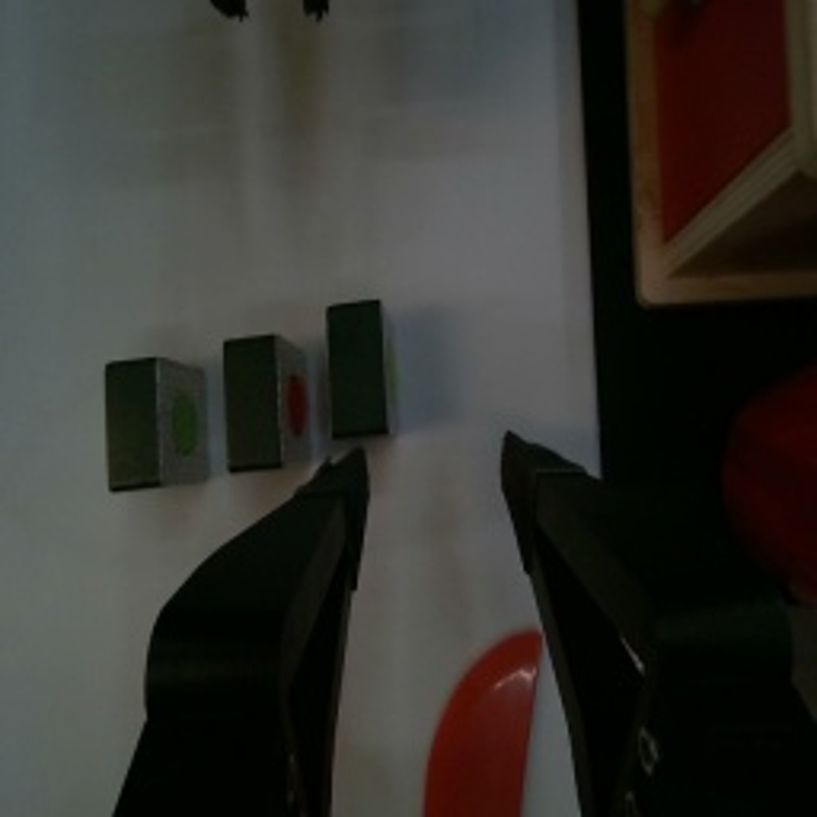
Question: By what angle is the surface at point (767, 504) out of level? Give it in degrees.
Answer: ~85 deg

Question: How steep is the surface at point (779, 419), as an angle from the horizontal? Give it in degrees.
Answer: ~86 deg

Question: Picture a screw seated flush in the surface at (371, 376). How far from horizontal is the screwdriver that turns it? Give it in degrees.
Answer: ~89 deg

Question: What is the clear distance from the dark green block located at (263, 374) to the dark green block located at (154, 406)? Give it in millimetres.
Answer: ~22 mm

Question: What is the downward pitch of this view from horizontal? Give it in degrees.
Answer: ~85 deg

